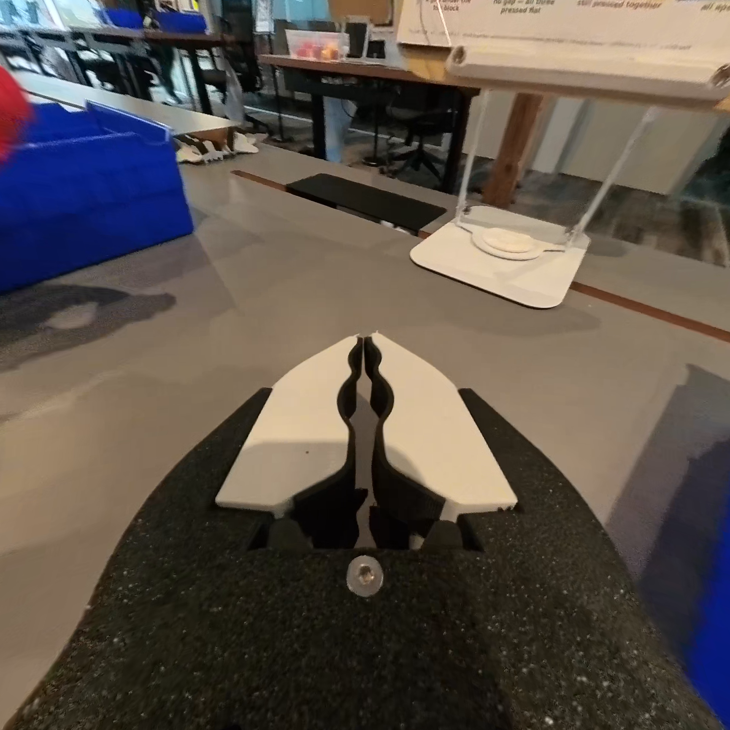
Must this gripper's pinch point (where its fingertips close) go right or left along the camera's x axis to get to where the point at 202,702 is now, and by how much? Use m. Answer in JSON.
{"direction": "left", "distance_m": 0.019}

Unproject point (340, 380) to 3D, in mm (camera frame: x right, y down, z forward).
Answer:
(-8, 5, 97)

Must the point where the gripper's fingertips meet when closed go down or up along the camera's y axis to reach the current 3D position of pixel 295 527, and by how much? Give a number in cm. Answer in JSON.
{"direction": "down", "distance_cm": 4.2}

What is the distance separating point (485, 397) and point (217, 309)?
9.41 inches

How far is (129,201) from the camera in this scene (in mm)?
309

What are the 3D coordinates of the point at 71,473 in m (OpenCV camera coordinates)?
(-0.164, 0.061, 0.171)

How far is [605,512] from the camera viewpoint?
0.553 ft

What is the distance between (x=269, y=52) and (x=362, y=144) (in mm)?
1163

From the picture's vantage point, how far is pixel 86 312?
0.875 feet

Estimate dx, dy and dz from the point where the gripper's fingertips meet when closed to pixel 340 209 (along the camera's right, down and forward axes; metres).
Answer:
(-0.036, -0.223, 0.321)

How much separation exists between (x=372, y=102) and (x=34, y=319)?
185.0cm

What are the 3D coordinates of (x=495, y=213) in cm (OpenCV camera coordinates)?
(19.1, -22.2, 44.9)

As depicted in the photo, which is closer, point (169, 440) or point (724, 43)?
point (169, 440)

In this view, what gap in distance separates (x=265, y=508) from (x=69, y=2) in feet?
19.679

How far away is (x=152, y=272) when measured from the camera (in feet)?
1.031

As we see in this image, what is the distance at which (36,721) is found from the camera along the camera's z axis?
38 mm

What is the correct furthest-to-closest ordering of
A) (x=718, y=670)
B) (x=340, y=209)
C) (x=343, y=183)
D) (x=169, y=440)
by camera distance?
(x=343, y=183) → (x=340, y=209) → (x=169, y=440) → (x=718, y=670)

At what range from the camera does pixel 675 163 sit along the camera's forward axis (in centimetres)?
254.6

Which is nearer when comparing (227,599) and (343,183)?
(227,599)

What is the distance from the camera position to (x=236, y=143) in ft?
2.019

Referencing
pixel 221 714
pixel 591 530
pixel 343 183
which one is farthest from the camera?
pixel 343 183

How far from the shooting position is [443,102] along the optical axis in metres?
1.574

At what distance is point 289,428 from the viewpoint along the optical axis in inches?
3.15

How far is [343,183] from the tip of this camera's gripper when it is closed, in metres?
0.484

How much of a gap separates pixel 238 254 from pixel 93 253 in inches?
5.41

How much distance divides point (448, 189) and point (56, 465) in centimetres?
212.9
